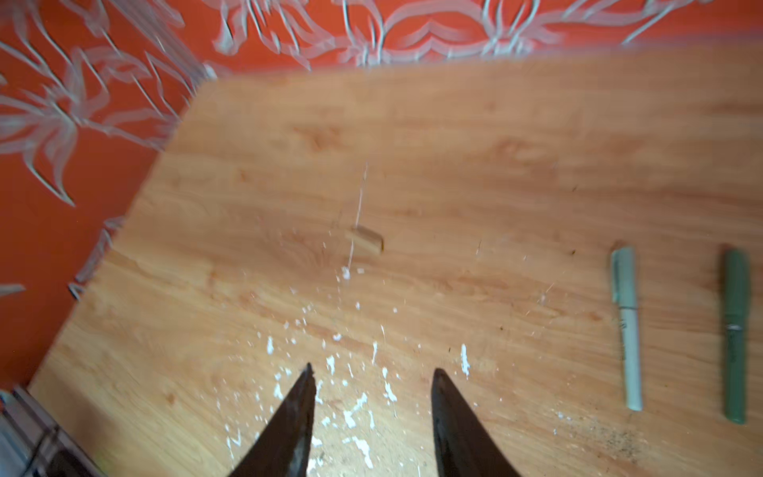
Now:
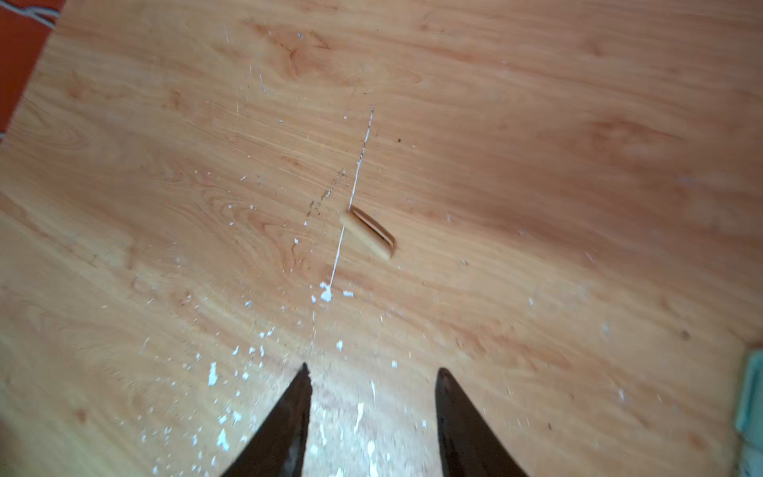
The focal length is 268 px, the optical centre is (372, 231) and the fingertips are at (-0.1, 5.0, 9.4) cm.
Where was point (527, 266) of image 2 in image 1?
[471, 231]
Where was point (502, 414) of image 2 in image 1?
[469, 327]
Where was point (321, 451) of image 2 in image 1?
[350, 383]
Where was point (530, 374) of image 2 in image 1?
[484, 296]
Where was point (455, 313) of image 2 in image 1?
[431, 269]
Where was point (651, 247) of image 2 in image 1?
[542, 206]
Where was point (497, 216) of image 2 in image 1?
[449, 206]
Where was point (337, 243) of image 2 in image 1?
[351, 242]
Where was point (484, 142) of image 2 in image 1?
[435, 166]
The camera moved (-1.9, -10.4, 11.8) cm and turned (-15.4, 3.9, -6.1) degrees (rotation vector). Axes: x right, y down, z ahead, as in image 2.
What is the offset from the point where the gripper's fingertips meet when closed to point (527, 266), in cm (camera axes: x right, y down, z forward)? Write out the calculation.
Same point in image 1: (471, 231)
Lens distortion: small
With the camera's turn undone = (471, 231) rotated by (15.4, -3.9, 6.1) degrees = (457, 168)
Parallax in y = 168 - 266 = -98 px
Pixels from centre = 168 - 231 = -63 px
Depth = (focal length · move down - pixels from centre · move ahead) / parallax = (268 · (-10.4) - (-63) · 11.8) / (-98) = (-2787.2 - (-743.4)) / (-98) = -2043.8 / (-98) = 20.9 cm
Right of the camera = (x - centre x) · depth / focal length = (527 - 372) · 20.9 / 268 = 12.1 cm
Down from the camera = (y - centre y) · depth / focal length = (266 - 231) · 20.9 / 268 = 2.7 cm
Offset = (right, down, depth) - fingertips = (12.1, 2.7, 20.9) - (-0.1, 5.0, 9.4) = (12.2, -2.3, 11.5) cm
If I closed now, would that point be between the fingertips? no
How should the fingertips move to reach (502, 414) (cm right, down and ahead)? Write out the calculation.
Same point in image 1: (469, 327)
Lens distortion: small
With the camera's turn undone = (469, 327) rotated by (15.4, -3.9, 6.1) degrees = (438, 258)
Parallax in y = 258 - 414 = -156 px
Pixels from centre = 258 - 231 = 27 px
Depth = (focal length · move down - pixels from centre · move ahead) / parallax = (268 · (-10.4) - 27 · 11.8) / (-156) = (-2787.2 - 318.6) / (-156) = -3105.8 / (-156) = 19.9 cm
Right of the camera ≈ 9.6 cm
Down from the camera ≈ 12.8 cm
Offset = (right, down, depth) - fingertips = (9.6, 12.8, 19.9) - (-0.1, 5.0, 9.4) = (9.7, 7.8, 10.5) cm
If I closed now, would that point be between the fingertips? no
